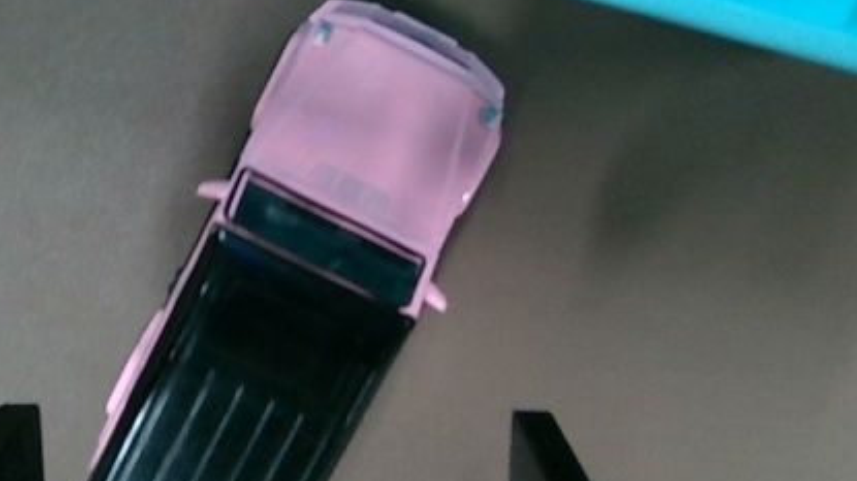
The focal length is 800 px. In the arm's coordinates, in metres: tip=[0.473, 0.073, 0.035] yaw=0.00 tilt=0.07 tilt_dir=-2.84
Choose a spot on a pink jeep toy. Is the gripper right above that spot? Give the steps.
Pink jeep toy: pixel (244, 389)
Going straight down, the gripper lands at: (282, 426)
Offset right in the picture ≈ -0.006 m
Offset up in the picture ≈ 0.010 m
Picture right, in the arm's axes = (cos(yaw), sin(yaw)) = (cos(0.00), sin(0.00)) = (1.000, 0.000)
Picture up, in the arm's axes = (-sin(yaw), cos(yaw)) = (0.000, 1.000)
Move = offset right · picture right + offset up · picture up = -0.006 · (1.000, 0.000) + 0.010 · (0.000, 1.000) = (-0.006, 0.010) m
Target = tip + move = (0.473, 0.073) + (-0.006, 0.010) = (0.467, 0.083) m
Length of the move = √((-0.006)² + 0.010²) = 0.012 m
Lined up (within 0.02 m)? 0.012 < 0.02, so yes
